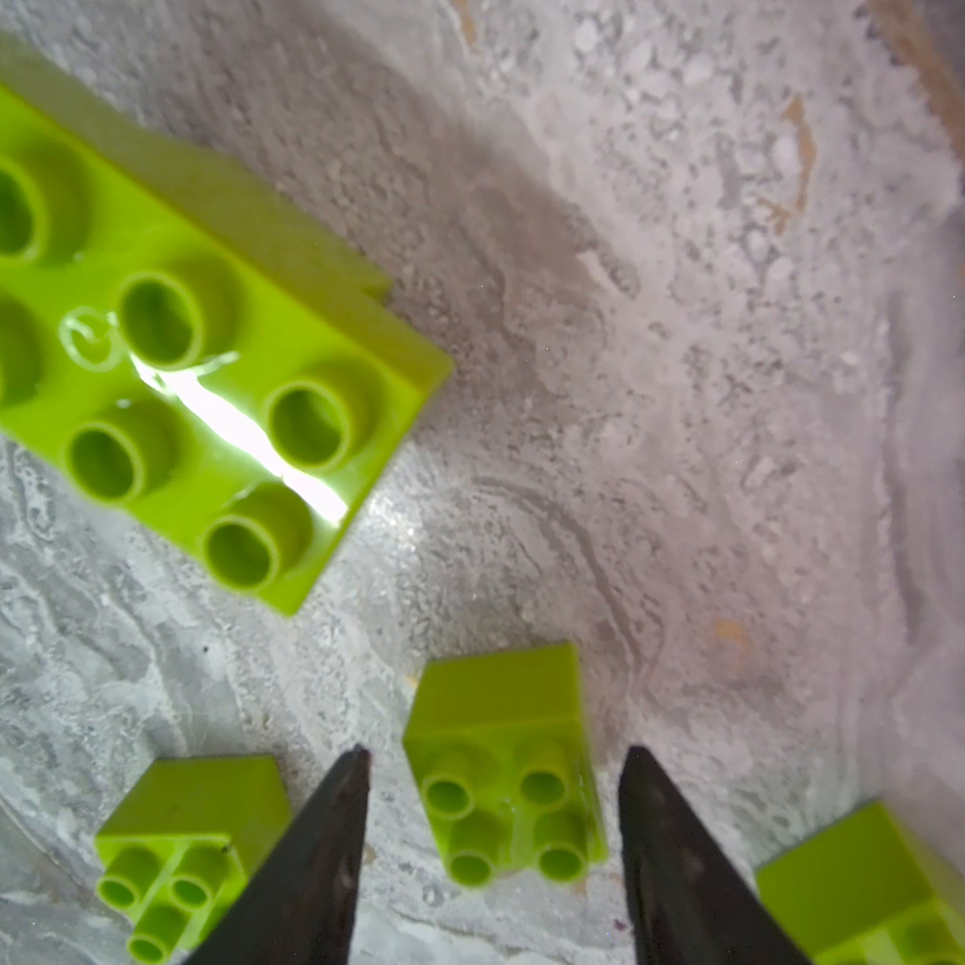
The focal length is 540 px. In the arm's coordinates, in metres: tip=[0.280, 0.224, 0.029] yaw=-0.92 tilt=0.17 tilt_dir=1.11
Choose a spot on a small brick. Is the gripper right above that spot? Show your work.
Small brick: pixel (503, 768)
Where the gripper would land: (489, 782)
Offset right in the picture ≈ 0.002 m
Offset up in the picture ≈ 0.002 m
Picture right, in the arm's axes = (cos(yaw), sin(yaw)) = (cos(-0.92), sin(-0.92)) = (0.606, -0.796)
Picture up, in the arm's axes = (-sin(yaw), cos(yaw)) = (0.796, 0.606)
Move = offset right × picture right + offset up × picture up = 0.002 × (0.606, -0.796) + 0.002 × (0.796, 0.606) = (0.003, 0.000) m
Goal = tip + move = (0.280, 0.224) + (0.003, 0.000) = (0.283, 0.224) m
Distance to move = √(0.003² + 0.000²) = 0.003 m
Lined up (within 0.02 m)? 0.003 < 0.02, so yes
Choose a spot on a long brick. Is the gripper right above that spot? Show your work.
Long brick: pixel (88, 310)
Where the gripper would land: (489, 782)
Offset right in the picture ≈ -0.039 m
Offset up in the picture ≈ 0.075 m
Picture right, in the arm's axes = (cos(yaw), sin(yaw)) = (cos(-0.92), sin(-0.92)) = (0.606, -0.796)
Picture up, in the arm's axes = (-sin(yaw), cos(yaw)) = (0.796, 0.606)
Move = offset right × picture right + offset up × picture up = -0.039 × (0.606, -0.796) + 0.075 × (0.796, 0.606) = (0.036, 0.076) m
Goal = tip + move = (0.280, 0.224) + (0.036, 0.076) = (0.316, 0.300) m
Distance to move = √(0.036² + 0.076²) = 0.084 m
Lined up (within 0.02 m)? 0.084 ≥ 0.02, so no
